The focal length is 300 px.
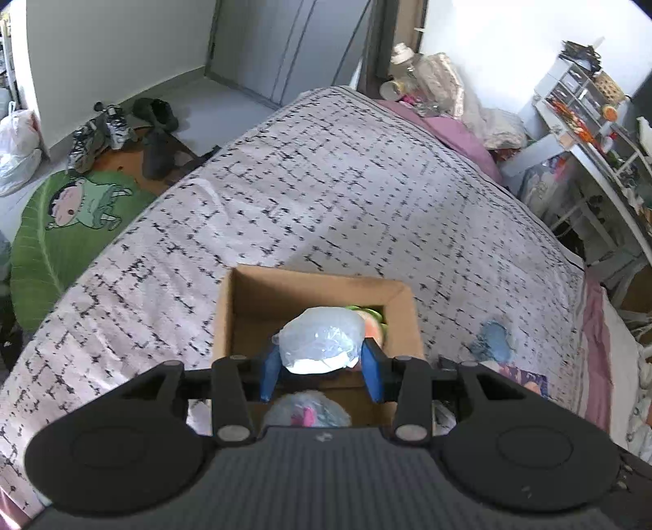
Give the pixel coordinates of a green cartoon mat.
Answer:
(61,219)

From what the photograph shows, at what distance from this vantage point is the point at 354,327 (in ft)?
0.484

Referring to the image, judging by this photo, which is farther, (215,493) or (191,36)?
(191,36)

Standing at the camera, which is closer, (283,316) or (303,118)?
(283,316)

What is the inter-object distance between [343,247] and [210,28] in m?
1.501

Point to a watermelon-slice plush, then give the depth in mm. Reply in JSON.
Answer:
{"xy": [375, 326], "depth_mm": 278}

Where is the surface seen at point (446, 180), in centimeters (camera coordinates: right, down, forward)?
(23.8, -17.6, 53.5)

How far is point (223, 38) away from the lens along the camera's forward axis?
113.2cm

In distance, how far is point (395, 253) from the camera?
40.4 cm

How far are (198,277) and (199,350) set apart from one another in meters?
0.079

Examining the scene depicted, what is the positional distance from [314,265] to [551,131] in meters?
0.677

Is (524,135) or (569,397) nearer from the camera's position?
(569,397)

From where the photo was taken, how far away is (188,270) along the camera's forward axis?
30.3cm

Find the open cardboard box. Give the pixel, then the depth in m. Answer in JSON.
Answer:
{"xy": [245, 285], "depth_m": 0.241}

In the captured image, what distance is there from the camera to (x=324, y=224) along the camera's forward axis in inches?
15.50

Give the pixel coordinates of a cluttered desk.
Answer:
[591, 134]

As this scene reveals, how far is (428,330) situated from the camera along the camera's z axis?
352 millimetres

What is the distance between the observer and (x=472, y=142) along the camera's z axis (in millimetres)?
674

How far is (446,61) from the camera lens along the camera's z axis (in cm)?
60.6

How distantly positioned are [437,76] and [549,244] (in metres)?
0.539

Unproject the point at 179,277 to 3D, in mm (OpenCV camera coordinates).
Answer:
(-152, 6, 295)
